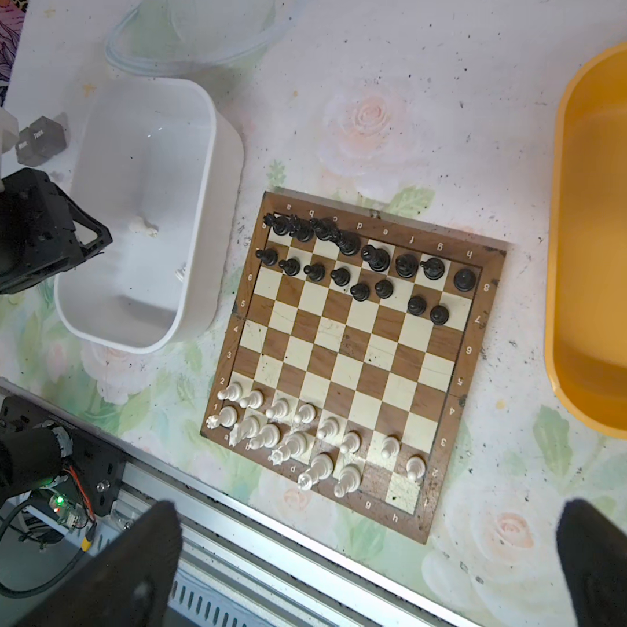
Can you see if the yellow tray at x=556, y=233 is left of the fingertips?

no

The yellow tray: still ahead of the fingertips after they advance 0.32 m in the direction they face?

no

